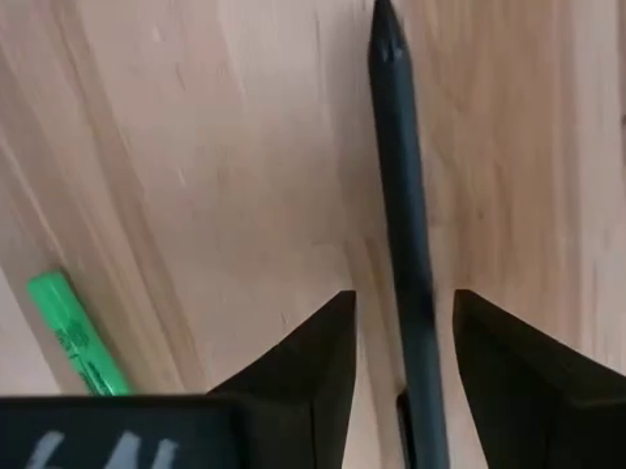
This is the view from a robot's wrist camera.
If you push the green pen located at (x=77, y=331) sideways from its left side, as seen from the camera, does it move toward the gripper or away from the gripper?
Toward the gripper.

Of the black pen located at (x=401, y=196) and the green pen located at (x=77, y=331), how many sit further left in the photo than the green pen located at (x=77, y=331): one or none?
None.

